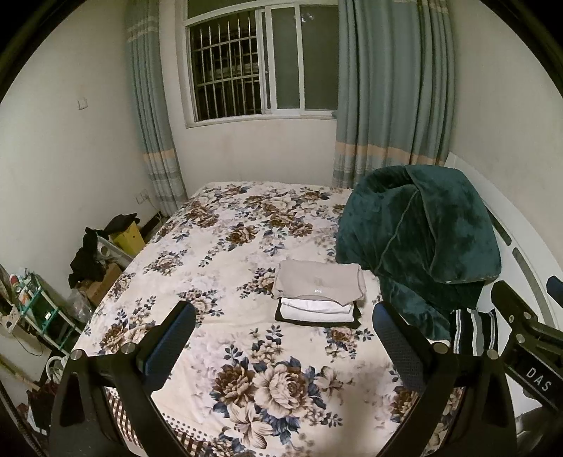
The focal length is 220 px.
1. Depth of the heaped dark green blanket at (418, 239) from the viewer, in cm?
79.7
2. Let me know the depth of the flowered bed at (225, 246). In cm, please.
106.0
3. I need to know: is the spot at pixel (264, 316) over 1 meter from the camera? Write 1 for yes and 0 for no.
0
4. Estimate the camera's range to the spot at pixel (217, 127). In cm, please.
163.7
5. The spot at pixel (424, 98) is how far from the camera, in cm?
123.4
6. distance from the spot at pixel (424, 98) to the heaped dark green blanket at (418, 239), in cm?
137.6
